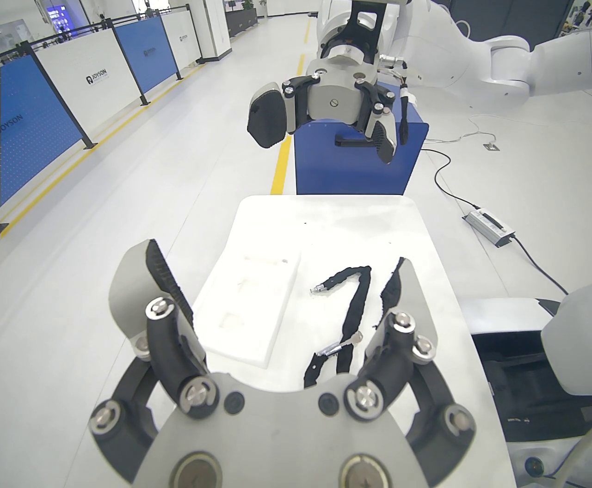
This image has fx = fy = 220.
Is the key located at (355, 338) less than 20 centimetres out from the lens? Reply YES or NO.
NO
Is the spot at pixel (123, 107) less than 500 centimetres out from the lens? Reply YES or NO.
YES
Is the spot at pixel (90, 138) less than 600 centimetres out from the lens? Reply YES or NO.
YES
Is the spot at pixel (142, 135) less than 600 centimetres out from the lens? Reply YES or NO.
YES
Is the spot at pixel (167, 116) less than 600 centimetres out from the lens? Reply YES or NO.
YES
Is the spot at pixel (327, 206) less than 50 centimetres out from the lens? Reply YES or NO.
NO
